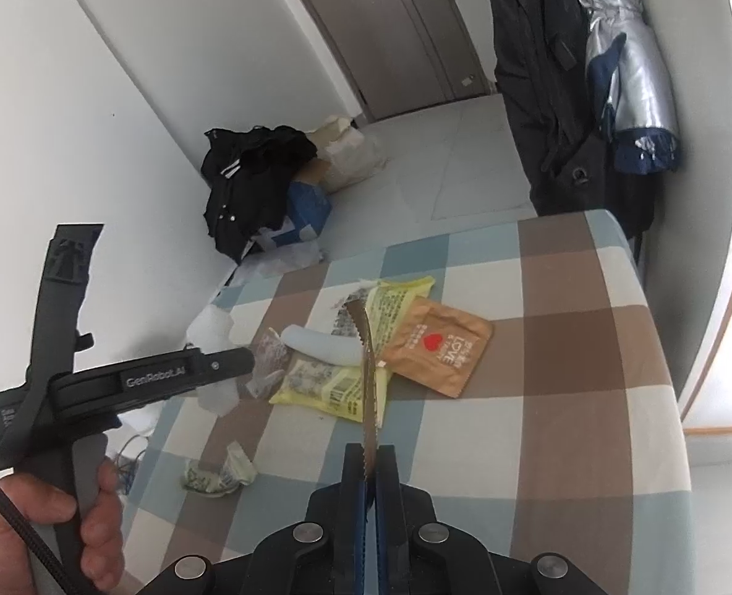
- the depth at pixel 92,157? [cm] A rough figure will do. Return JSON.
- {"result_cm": 90}
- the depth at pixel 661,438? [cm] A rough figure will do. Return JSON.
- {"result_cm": 14}
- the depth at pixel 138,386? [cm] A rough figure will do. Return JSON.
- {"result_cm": 15}
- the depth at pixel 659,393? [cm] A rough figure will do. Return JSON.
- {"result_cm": 16}
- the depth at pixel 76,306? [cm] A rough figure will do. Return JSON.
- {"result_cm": 15}
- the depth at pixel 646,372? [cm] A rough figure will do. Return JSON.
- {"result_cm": 17}
